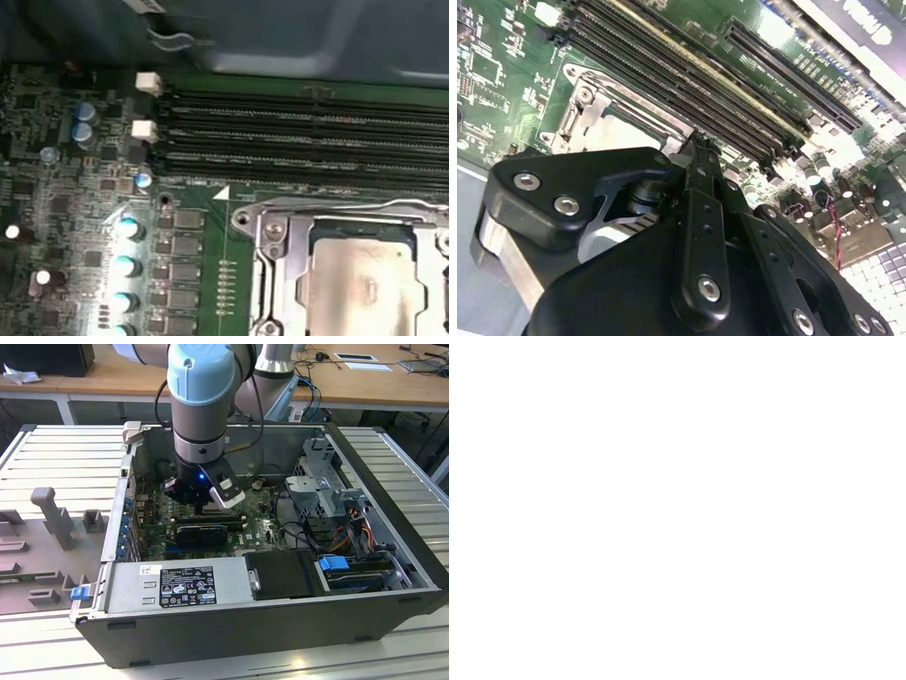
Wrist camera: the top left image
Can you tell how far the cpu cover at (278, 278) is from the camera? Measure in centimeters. 17.9 cm
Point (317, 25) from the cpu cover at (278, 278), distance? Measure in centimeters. 9.5 cm
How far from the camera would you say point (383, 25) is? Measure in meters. 0.169 m
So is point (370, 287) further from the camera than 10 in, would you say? Nope
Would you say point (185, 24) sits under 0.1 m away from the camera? Nope
